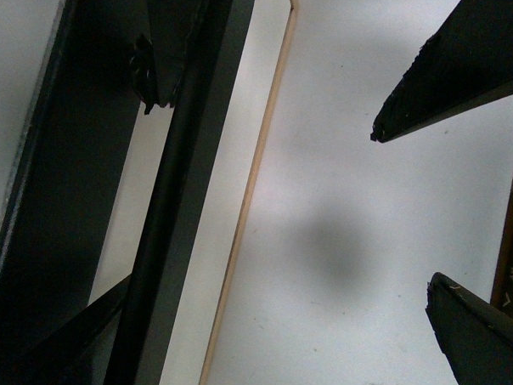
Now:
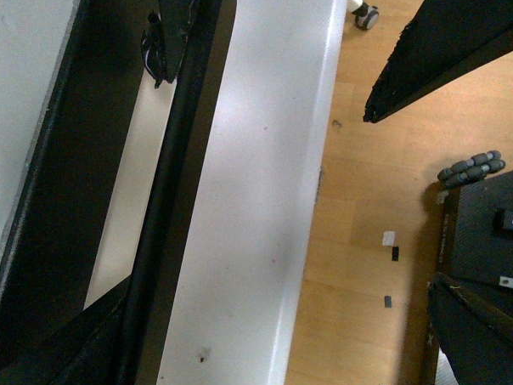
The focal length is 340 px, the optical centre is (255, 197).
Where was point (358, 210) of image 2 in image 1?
hidden
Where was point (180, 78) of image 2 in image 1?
moved
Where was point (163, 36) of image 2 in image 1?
on the gripper
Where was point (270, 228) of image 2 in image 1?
[449, 251]
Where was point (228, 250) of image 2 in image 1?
[394, 273]
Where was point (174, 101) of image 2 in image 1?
moved
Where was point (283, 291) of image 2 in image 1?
hidden
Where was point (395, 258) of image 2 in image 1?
hidden
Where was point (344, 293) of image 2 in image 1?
hidden
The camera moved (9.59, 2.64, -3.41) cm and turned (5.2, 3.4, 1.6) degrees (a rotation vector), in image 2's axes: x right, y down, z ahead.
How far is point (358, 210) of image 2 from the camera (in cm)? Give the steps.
Same point in image 1: hidden, so can't triangulate
Estimated depth ≈ 94.9 cm
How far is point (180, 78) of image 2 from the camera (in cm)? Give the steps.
Same point in image 1: it moved, so can't triangulate
Estimated depth ≈ 8.2 cm
